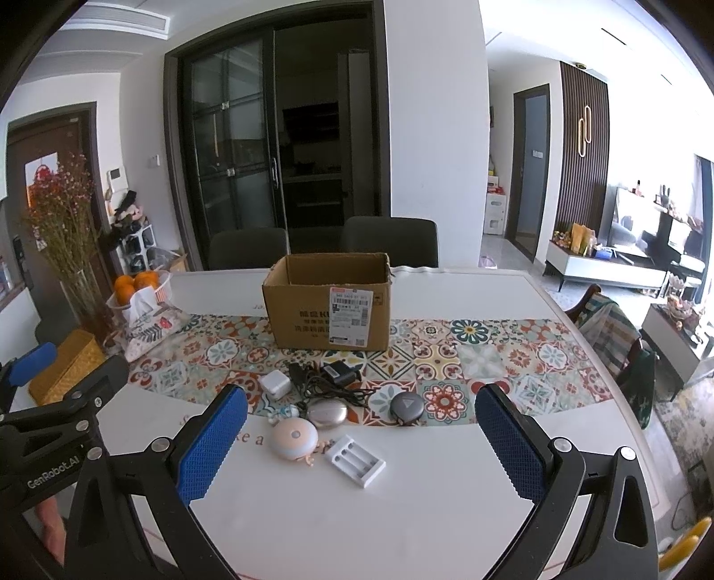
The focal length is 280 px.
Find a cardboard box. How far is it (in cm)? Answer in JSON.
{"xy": [316, 300], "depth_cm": 48.7}
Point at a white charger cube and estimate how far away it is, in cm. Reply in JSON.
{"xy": [273, 383], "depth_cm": 44.3}
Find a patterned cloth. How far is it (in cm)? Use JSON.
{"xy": [442, 361], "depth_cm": 51.5}
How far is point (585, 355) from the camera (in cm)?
47.8
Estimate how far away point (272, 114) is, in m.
1.382
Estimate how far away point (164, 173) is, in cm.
149.0
